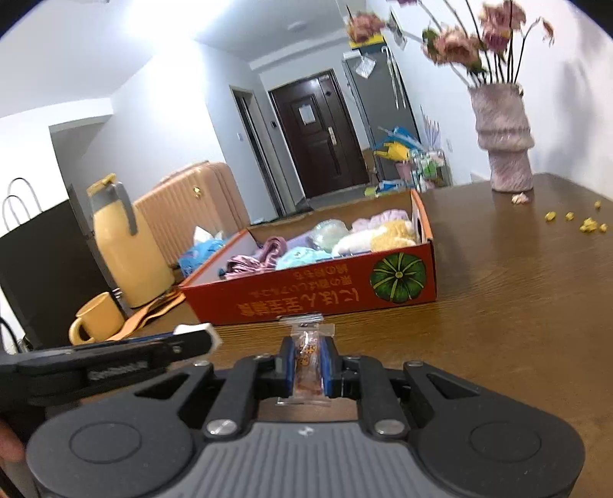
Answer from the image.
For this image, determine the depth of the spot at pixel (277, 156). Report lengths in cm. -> I'd say 410.4 cm.
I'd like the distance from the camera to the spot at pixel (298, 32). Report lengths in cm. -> The camera is 296.2 cm from the spot at pixel (298, 32).
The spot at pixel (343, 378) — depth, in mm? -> 93 mm, roughly.
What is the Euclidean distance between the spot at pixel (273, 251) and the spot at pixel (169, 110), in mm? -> ~3078 mm
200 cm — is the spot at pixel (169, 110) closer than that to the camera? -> No.
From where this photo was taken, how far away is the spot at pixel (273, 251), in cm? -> Close to 43.0 cm.
